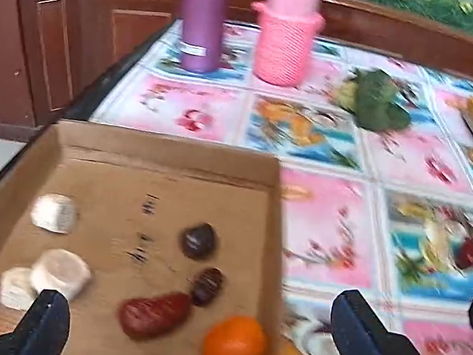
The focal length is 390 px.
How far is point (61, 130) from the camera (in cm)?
34.2
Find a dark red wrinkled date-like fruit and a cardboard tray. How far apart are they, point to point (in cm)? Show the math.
Dark red wrinkled date-like fruit: at (151, 317), depth ≈ 21.5 cm
Cardboard tray: at (137, 187), depth ≈ 33.1 cm
Offset across the image ≈ 7.8 cm
Depth offset = 33.1 - 21.5 = 11.6 cm
Total distance = sqrt(offset across the image^2 + depth offset^2) = sqrt(7.8^2 + 11.6^2) = 14.0 cm
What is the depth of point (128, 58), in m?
0.549
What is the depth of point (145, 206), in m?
0.315
